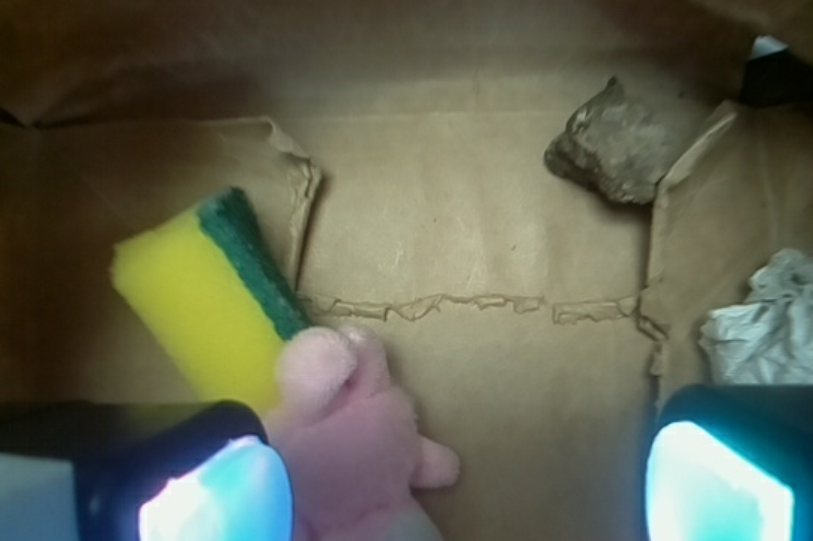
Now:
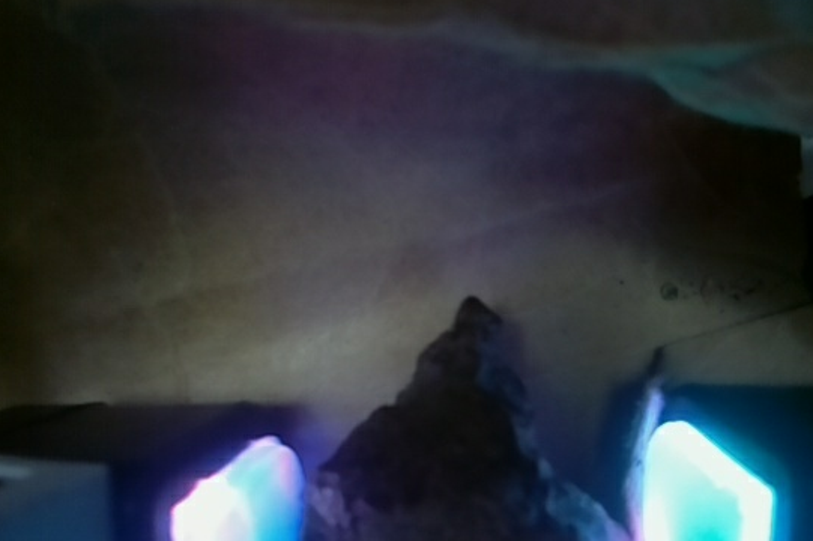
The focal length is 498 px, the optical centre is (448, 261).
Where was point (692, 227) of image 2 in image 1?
[698, 64]
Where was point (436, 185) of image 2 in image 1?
[597, 22]
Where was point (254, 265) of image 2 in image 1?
[520, 38]
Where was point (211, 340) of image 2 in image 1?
[495, 65]
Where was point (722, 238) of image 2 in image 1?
[710, 71]
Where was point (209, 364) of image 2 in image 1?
[493, 75]
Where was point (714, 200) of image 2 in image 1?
[710, 55]
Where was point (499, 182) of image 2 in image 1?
[622, 27]
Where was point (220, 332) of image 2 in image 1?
[499, 63]
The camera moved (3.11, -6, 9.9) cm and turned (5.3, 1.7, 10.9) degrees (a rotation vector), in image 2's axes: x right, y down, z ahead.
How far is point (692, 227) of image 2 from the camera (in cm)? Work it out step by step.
In image 1: (698, 64)
Lens distortion: too large to triangulate
Depth by eye ≈ 7.0 cm
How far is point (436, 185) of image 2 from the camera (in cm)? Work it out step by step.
In image 1: (597, 22)
Lens distortion: small
Without the rotation = (597, 22) rotated by (-5.3, -1.7, -10.9) degrees = (534, 57)
Shift in y = 57 − 185 = -128 px
Pixels from centre = 57 − 261 = -204 px
Depth = (focal length × move down − pixels from centre × move ahead) ÷ shift = (498 × (-6) − (-204) × 9.9) ÷ (-128) = (-2988 − (-2019.6)) ÷ (-128) = -968.4 ÷ (-128) = 7.6 cm
